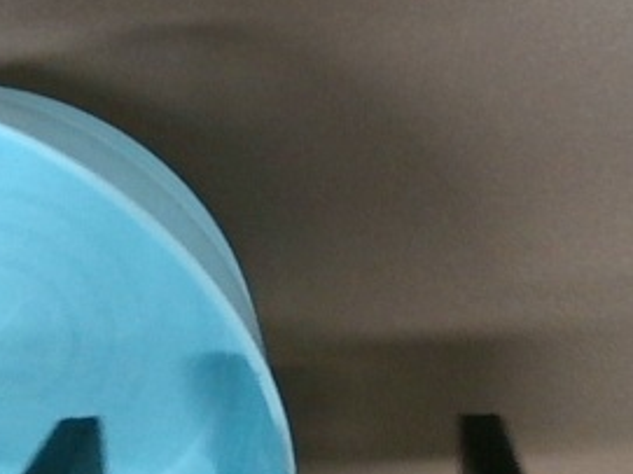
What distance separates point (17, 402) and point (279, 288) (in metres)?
0.058

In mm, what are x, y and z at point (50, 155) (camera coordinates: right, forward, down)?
(-37, 126, -11)

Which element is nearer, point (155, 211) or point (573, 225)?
point (155, 211)

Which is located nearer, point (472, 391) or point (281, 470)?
point (281, 470)

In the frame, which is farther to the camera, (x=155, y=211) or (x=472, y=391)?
(x=472, y=391)

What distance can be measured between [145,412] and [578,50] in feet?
0.353

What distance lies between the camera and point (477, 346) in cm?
17.7

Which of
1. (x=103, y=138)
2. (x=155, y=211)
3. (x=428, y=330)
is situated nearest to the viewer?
(x=155, y=211)

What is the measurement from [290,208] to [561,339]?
58 millimetres

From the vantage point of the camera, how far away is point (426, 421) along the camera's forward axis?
185 mm

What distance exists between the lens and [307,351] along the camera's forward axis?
7.09 inches

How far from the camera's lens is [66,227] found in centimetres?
17.0

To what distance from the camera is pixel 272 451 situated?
0.152 meters

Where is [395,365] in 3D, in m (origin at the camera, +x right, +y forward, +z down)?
(0.016, 0.180, 0.025)

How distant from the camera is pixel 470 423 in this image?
161mm

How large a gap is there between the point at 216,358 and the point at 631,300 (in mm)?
80

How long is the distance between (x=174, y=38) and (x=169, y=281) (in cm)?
4.6

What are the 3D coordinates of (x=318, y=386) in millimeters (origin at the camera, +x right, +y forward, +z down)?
(1, 183, 29)

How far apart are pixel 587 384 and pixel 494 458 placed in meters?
0.042

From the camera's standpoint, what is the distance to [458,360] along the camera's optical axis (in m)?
0.179

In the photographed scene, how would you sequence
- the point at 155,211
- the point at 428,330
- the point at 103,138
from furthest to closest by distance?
the point at 428,330 > the point at 103,138 > the point at 155,211

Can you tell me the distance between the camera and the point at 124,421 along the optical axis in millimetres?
185

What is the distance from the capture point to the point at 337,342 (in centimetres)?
17.9
